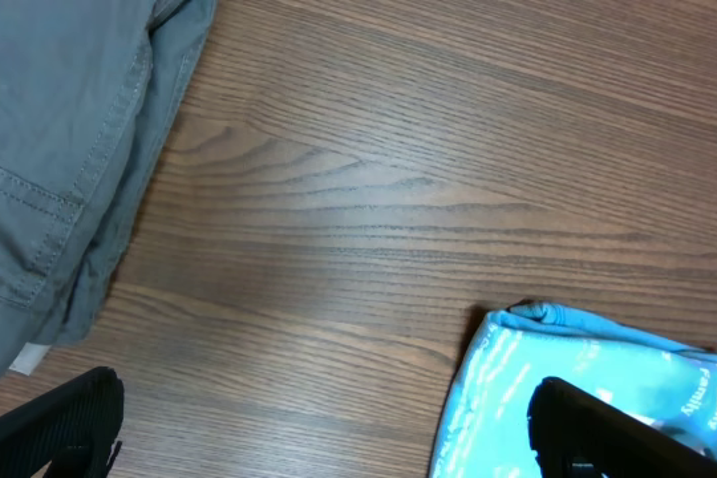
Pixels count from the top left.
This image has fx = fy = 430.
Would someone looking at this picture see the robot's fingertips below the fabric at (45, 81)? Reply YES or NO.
YES
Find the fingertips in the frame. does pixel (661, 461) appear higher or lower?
lower
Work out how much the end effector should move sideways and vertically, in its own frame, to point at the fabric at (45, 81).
left 13.0 centimetres, up 5.1 centimetres
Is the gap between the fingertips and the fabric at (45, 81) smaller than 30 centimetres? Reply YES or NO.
YES
